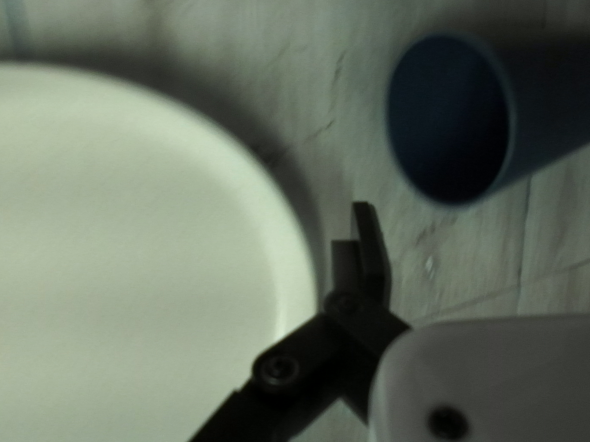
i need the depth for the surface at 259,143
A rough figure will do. About 23 cm
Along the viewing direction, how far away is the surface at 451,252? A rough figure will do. About 31 cm
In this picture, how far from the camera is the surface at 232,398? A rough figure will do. About 10 cm
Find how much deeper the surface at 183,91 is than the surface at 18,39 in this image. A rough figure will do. About 3 cm
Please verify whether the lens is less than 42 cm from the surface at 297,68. Yes
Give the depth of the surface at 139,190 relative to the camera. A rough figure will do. About 21 cm
